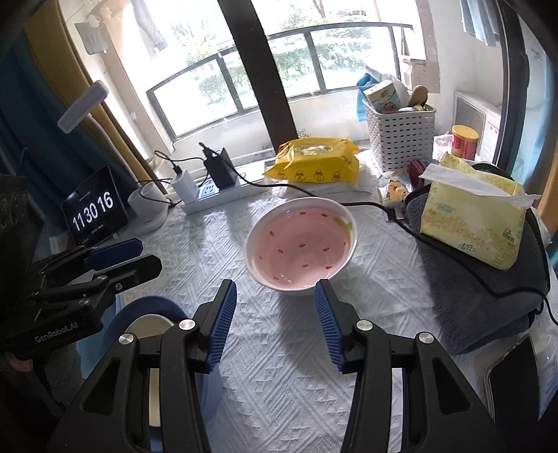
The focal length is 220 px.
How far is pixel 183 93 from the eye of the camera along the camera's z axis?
154.0cm

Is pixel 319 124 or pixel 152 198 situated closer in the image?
pixel 152 198

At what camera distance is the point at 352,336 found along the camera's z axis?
7.0 centimetres

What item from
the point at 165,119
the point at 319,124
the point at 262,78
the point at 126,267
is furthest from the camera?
the point at 165,119

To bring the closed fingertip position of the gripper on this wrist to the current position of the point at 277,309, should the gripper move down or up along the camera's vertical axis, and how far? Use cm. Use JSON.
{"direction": "down", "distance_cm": 5.6}

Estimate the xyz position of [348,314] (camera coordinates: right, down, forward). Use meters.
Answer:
(0.031, 0.037, 0.084)

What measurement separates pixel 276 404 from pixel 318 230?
203 millimetres

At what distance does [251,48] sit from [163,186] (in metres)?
0.393

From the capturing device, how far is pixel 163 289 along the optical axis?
304 mm

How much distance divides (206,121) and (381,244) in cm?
201.8

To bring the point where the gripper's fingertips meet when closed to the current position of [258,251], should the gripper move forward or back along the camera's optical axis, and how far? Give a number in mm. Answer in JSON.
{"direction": "forward", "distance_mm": 116}

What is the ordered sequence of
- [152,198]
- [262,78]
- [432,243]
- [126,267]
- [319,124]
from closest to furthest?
[126,267]
[432,243]
[262,78]
[152,198]
[319,124]

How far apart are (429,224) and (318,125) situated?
0.497m

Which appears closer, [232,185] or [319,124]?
[232,185]

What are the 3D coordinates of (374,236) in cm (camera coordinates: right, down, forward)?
(12.5, 1.1, 25.2)

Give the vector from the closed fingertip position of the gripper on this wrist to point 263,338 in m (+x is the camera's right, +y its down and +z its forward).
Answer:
(-0.014, 0.083, 0.082)

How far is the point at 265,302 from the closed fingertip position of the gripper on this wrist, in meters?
0.125

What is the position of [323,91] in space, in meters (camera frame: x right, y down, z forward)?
(0.410, -1.181, 1.550)

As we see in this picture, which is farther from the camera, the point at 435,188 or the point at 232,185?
the point at 232,185

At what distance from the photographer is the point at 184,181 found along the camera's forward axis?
0.375 meters

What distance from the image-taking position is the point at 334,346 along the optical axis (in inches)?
2.87

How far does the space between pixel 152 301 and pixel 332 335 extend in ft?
0.632

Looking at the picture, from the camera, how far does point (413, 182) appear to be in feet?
0.847

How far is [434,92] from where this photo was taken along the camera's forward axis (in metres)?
1.235

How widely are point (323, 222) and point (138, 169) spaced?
471 mm

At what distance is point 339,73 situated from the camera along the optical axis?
143.1 centimetres

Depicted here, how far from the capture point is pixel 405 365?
59 millimetres
